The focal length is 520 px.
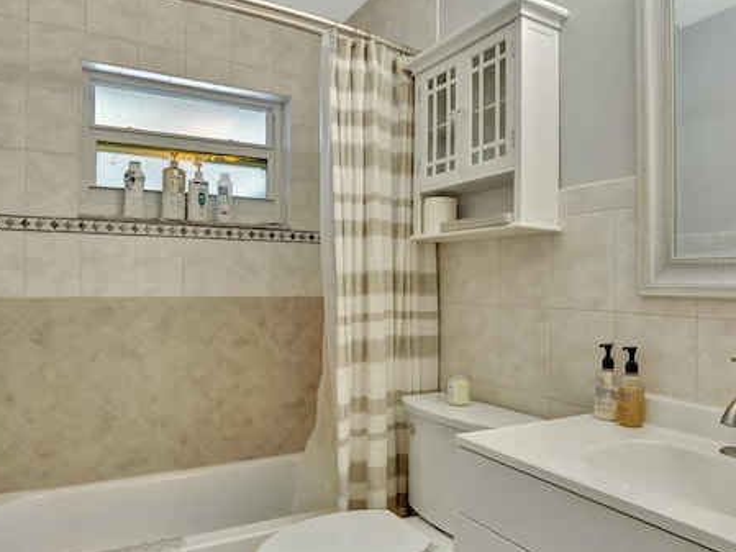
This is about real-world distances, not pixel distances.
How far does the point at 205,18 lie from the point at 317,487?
197 cm

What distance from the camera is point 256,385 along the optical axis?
230 cm

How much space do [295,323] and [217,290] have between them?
39 centimetres

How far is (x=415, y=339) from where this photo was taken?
1.91 m

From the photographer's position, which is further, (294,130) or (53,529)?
(294,130)

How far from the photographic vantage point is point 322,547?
1.40 metres

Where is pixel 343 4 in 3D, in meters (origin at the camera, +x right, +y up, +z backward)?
(-0.11, 1.23, -2.40)

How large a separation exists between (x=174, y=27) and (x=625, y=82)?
1789 mm

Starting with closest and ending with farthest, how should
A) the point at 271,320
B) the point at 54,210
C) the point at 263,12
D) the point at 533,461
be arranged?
the point at 533,461 → the point at 263,12 → the point at 54,210 → the point at 271,320

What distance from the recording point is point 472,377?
177 centimetres

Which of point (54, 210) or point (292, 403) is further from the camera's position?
point (292, 403)

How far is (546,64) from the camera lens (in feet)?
4.84

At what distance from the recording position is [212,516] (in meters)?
2.10

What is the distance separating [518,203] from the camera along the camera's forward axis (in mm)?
1420

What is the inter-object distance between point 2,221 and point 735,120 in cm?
225

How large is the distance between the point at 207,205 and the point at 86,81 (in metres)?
0.67

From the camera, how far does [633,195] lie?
127 cm

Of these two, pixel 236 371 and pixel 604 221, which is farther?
pixel 236 371

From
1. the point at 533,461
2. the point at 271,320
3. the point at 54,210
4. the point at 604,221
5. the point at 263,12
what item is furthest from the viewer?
the point at 271,320

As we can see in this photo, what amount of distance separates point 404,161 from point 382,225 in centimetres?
26

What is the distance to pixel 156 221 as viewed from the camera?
214 centimetres

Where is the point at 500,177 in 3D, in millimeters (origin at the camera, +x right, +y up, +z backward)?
(393, 290, -1545)

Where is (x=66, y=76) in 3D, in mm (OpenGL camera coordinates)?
(-1154, 763, -2016)
